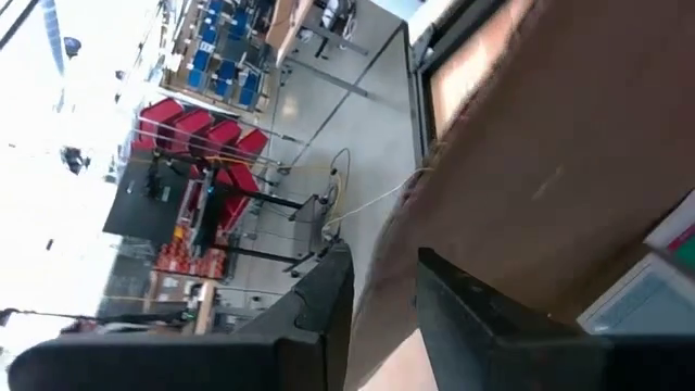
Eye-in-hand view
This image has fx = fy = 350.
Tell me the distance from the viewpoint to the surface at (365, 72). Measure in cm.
It's about 300 cm away.
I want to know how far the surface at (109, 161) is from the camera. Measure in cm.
That's 407 cm.
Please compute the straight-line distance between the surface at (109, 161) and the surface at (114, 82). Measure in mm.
approx 939 mm
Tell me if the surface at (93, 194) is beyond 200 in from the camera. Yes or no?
No.
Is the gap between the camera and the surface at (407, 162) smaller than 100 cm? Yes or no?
No.
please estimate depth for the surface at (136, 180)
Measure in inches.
About 92 in from the camera.
